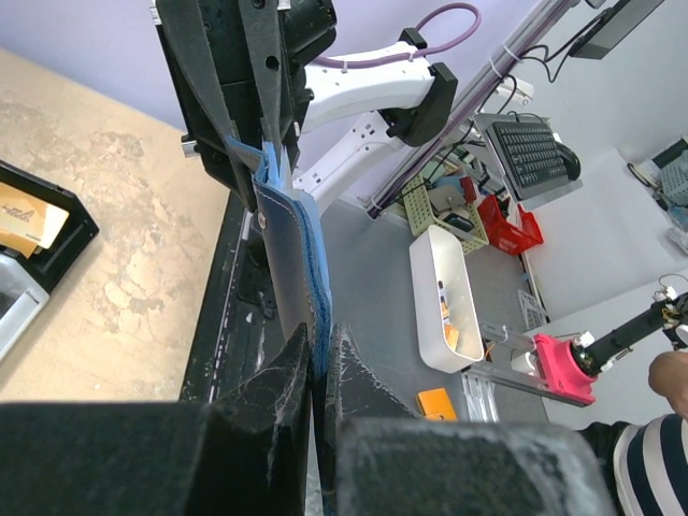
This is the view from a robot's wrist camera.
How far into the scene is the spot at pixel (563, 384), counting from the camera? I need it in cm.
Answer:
about 98 centimeters
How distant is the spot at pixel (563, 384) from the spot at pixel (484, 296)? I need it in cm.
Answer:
about 168 centimeters
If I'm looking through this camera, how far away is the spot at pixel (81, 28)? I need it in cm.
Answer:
about 72 centimeters
